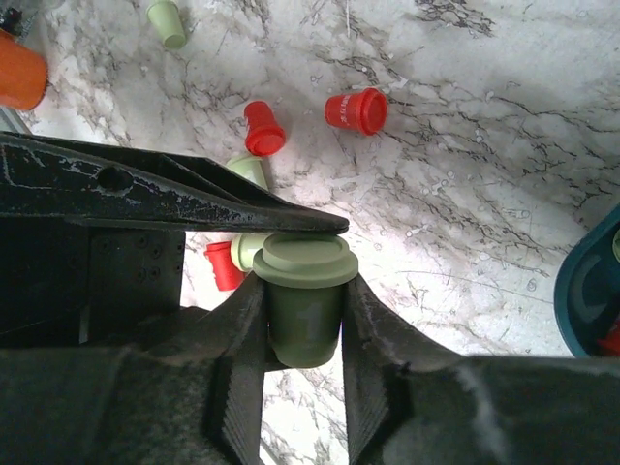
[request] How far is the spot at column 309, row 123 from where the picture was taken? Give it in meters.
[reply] Maybe 0.340 meters.
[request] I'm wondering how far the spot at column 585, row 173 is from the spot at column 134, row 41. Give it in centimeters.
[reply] ~47.4 centimeters
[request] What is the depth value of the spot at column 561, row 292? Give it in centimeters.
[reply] I'd estimate 19.9 centimeters.
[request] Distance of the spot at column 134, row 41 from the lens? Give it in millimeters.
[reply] Somewhere near 442 millimeters.
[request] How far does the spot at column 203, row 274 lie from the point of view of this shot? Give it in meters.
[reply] The depth is 0.382 meters.
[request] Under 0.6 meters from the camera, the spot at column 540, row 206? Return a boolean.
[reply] True
